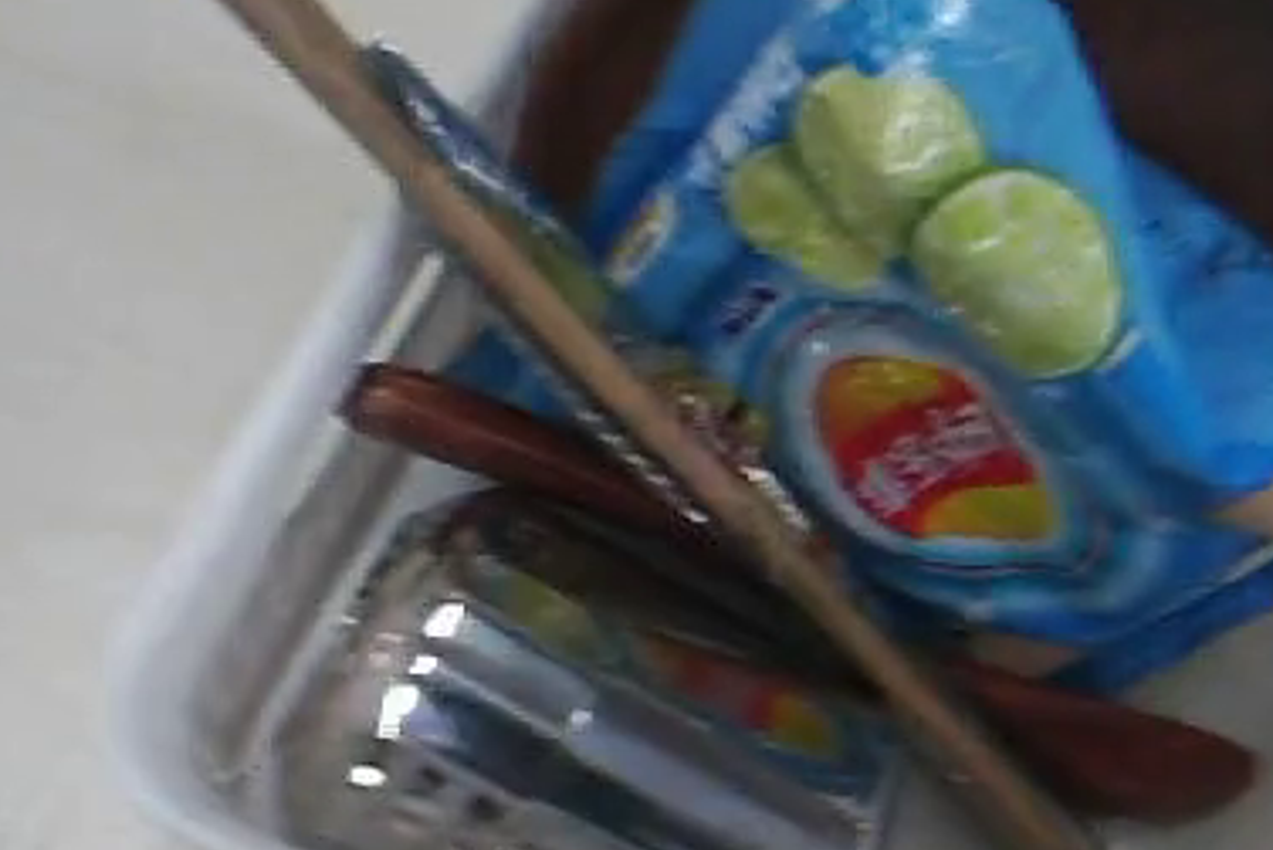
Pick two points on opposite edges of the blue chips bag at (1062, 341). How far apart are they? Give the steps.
Actual span ≈ 7.4 cm
Endpoints: (886, 587), (1176, 182)
Apparent span = √((1176 − 886)² + (587 − 182)²) = 498 px
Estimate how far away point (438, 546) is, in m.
0.247
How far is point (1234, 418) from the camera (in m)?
0.199
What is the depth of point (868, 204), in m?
0.199
